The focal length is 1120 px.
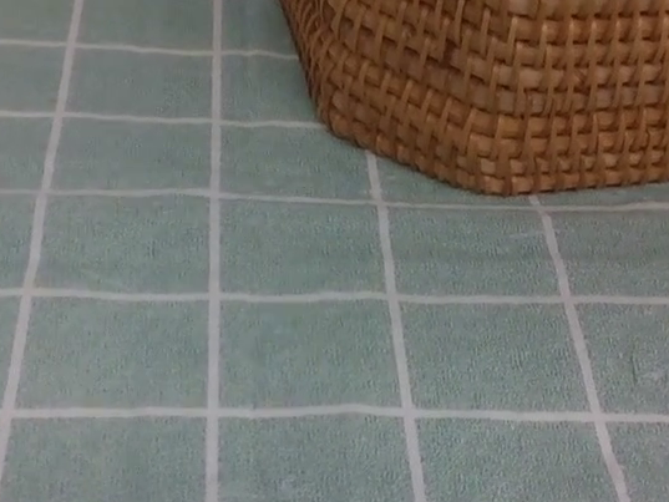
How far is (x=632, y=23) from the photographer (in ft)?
1.004

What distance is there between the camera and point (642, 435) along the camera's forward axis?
271 millimetres

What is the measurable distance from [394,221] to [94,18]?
0.139 m

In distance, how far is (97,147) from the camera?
1.102 feet

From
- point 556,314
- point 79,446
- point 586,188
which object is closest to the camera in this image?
point 79,446

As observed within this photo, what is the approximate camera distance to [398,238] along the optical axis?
31.7 cm

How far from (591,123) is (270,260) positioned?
0.326 feet

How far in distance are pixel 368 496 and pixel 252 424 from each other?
0.108 feet

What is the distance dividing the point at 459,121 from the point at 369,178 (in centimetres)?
3.2

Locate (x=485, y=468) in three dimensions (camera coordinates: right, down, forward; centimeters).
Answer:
(3.5, 5.1, 25.8)

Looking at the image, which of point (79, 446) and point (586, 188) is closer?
point (79, 446)

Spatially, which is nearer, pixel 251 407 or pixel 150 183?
pixel 251 407

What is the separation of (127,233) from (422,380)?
0.092 meters

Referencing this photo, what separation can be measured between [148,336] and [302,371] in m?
0.040

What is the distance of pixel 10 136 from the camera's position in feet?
1.103

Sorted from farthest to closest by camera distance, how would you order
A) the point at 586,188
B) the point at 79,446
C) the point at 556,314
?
the point at 586,188, the point at 556,314, the point at 79,446

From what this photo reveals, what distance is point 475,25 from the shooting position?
30.5 centimetres

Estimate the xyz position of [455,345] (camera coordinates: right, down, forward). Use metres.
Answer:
(0.031, 0.024, 0.288)

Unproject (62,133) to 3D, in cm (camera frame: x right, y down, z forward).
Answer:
(-8.1, -3.5, 34.0)

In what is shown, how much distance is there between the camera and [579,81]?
314mm

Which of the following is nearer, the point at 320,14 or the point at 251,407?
the point at 251,407

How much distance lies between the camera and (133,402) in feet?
0.863

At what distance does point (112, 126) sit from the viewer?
344 mm
